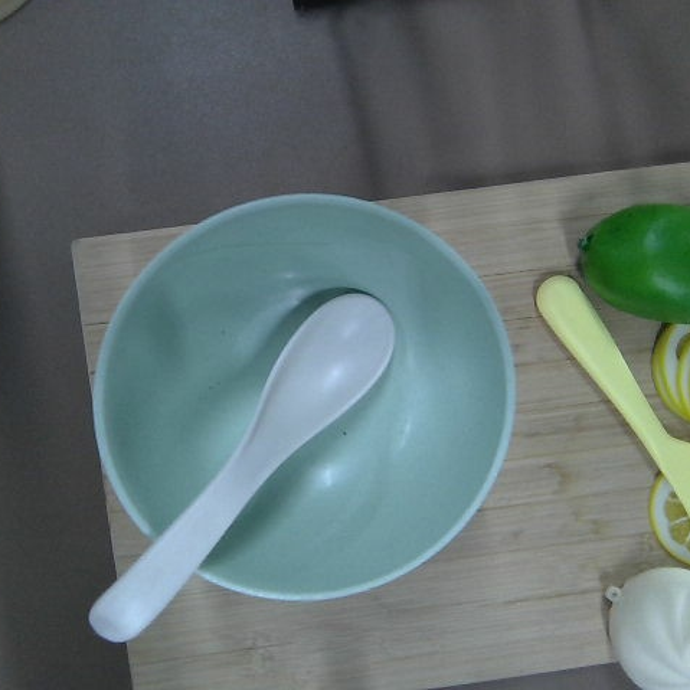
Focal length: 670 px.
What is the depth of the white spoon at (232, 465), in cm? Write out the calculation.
Physical span ≈ 14.8 cm
Edge pixels: (89, 620), (383, 305)
Span in pixels = √((383 - 89)² + (620 - 305)²) = 431 px
Depth = focal length · physical span / span in pixels = 670 · 14.8 / 431 = 23.0 cm
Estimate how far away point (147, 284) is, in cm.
20.2
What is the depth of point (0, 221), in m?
0.326
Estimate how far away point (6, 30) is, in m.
0.324
